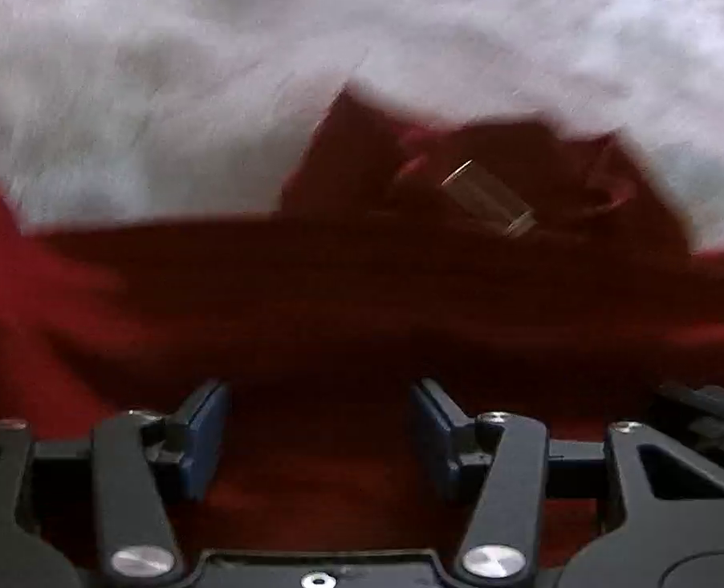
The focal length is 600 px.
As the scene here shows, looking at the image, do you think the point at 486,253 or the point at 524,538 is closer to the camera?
the point at 524,538

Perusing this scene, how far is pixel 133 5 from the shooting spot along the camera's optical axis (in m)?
0.326

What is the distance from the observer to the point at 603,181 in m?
0.224

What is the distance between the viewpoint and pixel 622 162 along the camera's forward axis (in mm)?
231

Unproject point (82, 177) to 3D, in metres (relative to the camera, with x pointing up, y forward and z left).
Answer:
(0.045, 0.214, 0.110)

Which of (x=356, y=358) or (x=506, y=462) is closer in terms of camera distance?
(x=506, y=462)

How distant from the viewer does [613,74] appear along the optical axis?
0.389 metres

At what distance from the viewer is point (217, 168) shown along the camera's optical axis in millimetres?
229

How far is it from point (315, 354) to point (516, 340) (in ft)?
0.191

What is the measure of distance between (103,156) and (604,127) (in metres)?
0.266

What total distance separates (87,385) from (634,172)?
21.7cm

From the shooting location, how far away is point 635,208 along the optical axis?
0.715 ft

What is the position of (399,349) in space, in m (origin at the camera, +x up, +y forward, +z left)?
(-0.015, 0.162, -0.010)

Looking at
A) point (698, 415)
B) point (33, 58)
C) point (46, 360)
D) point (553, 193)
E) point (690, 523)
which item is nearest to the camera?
point (690, 523)

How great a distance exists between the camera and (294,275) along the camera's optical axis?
6.42 inches

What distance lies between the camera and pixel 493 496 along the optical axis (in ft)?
0.259

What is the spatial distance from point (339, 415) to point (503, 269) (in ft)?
0.214

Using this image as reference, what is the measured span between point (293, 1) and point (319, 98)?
5.42 inches

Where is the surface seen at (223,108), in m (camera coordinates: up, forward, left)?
(0.085, 0.259, 0.063)

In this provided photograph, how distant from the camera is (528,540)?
0.068 m

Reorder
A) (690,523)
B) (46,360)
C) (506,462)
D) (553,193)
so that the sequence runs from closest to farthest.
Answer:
(690,523) → (506,462) → (46,360) → (553,193)

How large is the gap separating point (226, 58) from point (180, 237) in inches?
6.85

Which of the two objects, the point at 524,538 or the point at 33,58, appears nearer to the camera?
the point at 524,538
